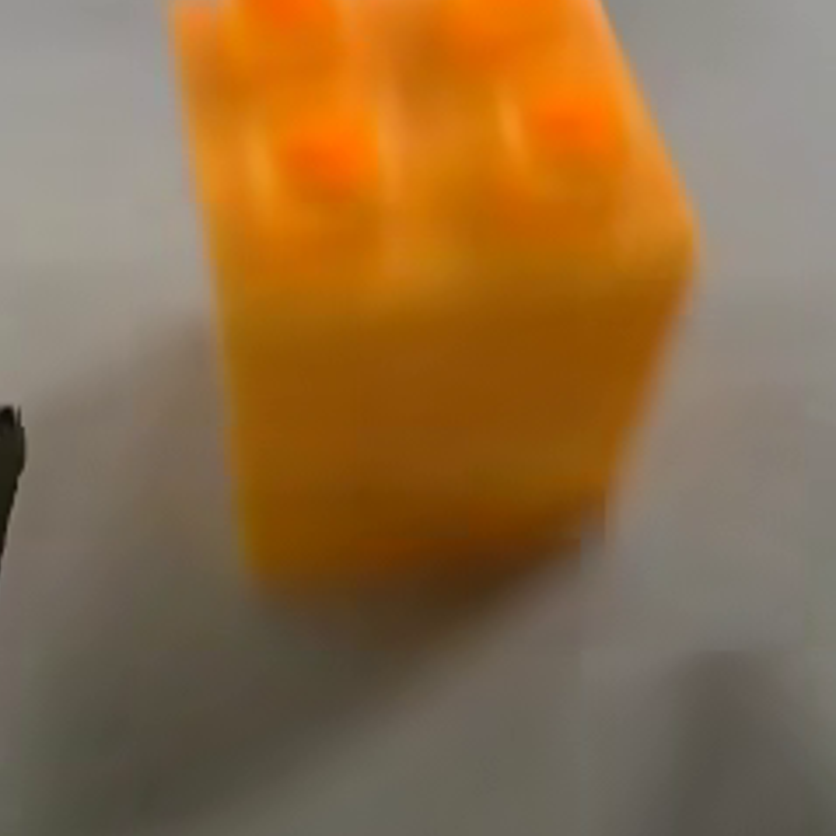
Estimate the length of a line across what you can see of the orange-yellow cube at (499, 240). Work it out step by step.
True span ≈ 3.2 cm
Endpoints: (210, 280), (689, 215)
Apparent span = √((689 - 210)² + (280 - 215)²) = 483 px
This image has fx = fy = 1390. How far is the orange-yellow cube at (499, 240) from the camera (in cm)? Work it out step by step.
Depth = focal length × true span / apparent span = 1390 × 3.2 / 483 = 9.2 cm
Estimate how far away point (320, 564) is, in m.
0.109
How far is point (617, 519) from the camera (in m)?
0.113
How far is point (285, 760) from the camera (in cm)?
10.4
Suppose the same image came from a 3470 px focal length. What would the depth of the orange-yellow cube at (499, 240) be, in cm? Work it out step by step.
Depth = focal length × true span / apparent span = 3470 × 3.2 / 483 = 23.0 cm
